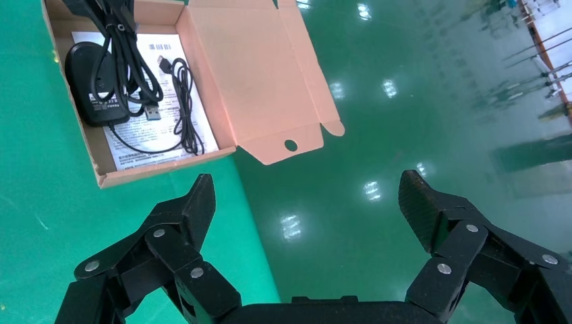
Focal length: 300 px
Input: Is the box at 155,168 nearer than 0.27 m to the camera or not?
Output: Nope.
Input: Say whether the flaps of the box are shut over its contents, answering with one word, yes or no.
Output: No
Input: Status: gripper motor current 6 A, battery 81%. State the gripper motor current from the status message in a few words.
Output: It is 6 A.
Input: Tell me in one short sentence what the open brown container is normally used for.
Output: It is used for storing or shipping items.
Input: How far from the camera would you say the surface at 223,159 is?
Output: 0.478 m.
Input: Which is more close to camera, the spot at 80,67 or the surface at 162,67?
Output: The spot at 80,67.
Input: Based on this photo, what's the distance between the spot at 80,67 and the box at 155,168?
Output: 0.155 m.
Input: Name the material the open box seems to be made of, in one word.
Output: Cardboard
